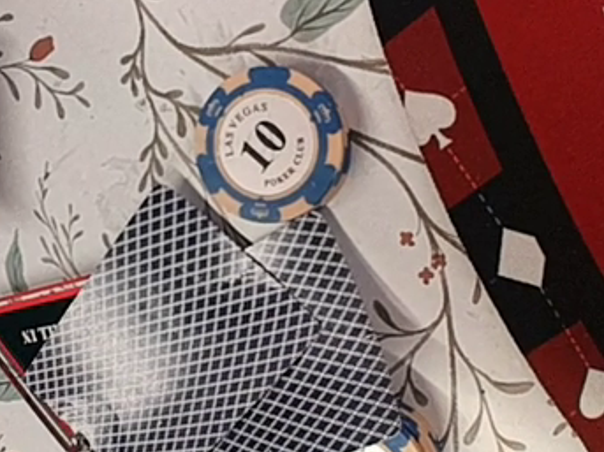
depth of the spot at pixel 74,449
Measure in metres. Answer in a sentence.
From the lens, the spot at pixel 74,449 is about 0.184m away.
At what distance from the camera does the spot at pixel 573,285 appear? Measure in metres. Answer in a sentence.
The camera depth at the spot at pixel 573,285 is 0.137m.
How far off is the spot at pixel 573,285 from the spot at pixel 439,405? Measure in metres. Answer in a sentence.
The spot at pixel 439,405 and the spot at pixel 573,285 are 0.047m apart.
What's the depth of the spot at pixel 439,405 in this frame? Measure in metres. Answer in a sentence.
The camera depth at the spot at pixel 439,405 is 0.153m.
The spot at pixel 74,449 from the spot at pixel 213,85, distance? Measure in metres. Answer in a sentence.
As the crow flies, the spot at pixel 74,449 to the spot at pixel 213,85 is 0.128m.
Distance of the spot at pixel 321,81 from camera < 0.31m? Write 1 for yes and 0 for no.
1
